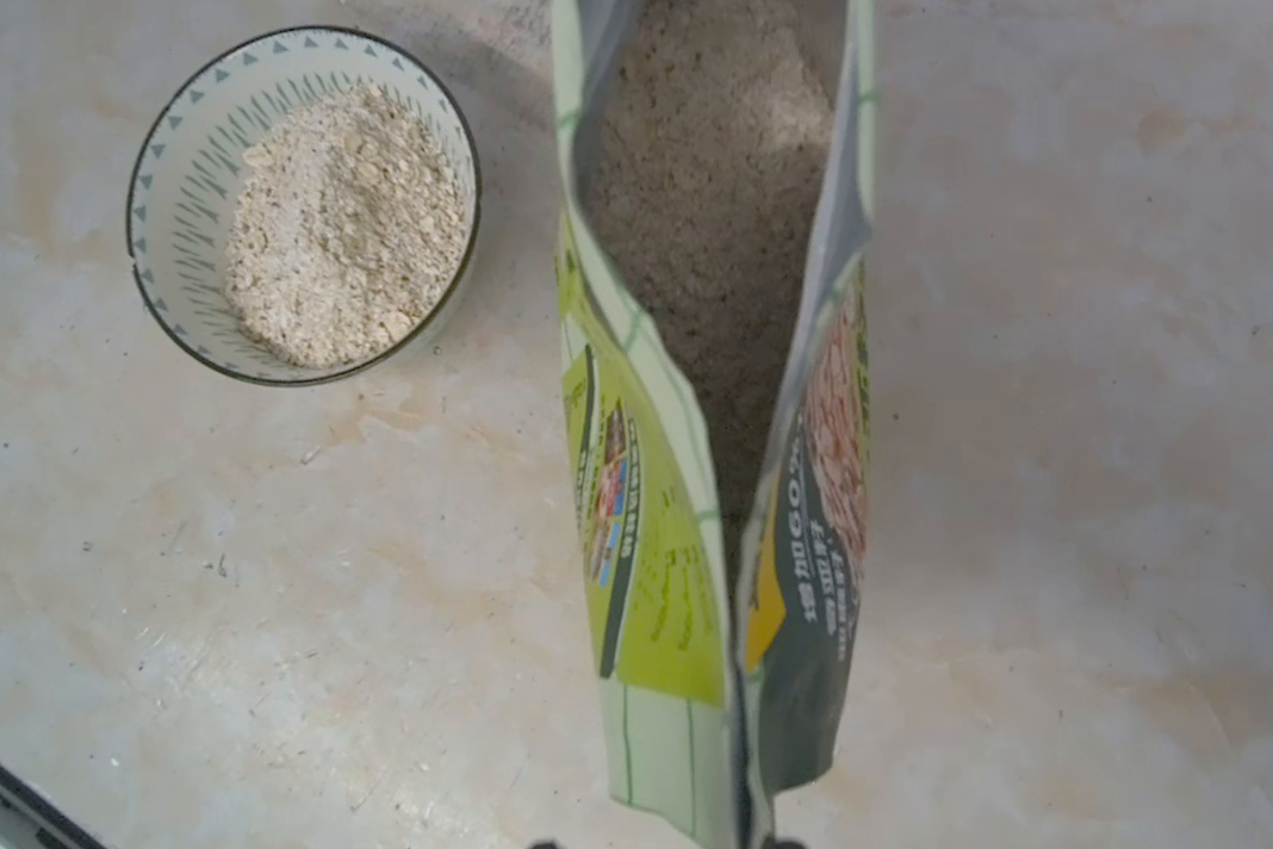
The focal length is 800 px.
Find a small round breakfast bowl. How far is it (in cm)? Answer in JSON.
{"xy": [269, 75], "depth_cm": 27.6}
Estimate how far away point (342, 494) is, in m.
0.30
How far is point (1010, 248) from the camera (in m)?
0.31
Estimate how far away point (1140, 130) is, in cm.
31.1
